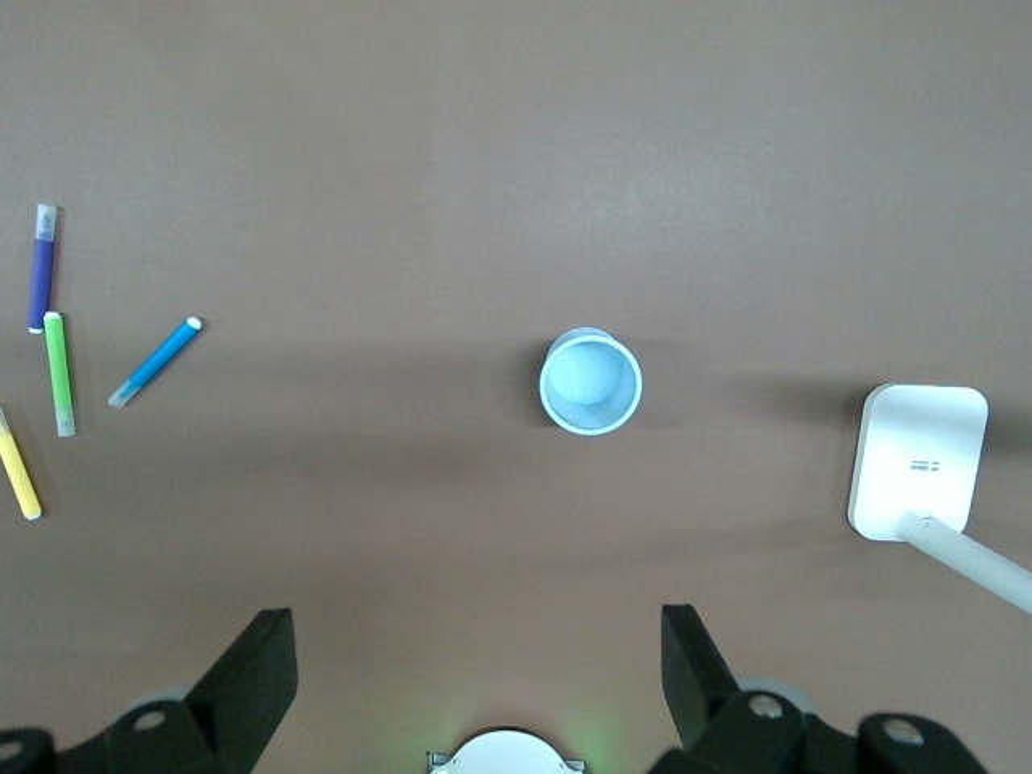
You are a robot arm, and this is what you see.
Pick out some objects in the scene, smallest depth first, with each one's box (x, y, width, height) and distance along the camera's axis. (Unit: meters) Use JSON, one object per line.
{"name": "purple marker", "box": [27, 203, 29, 131], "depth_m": 0.622}
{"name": "green marker", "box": [44, 311, 32, 126], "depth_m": 0.637}
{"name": "blue marker", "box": [108, 318, 94, 90], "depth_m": 0.641}
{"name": "white desk lamp", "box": [848, 384, 184, 229], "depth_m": 0.641}
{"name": "light blue cup", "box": [540, 327, 102, 108], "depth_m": 0.645}
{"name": "yellow marker", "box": [0, 408, 42, 113], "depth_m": 0.668}

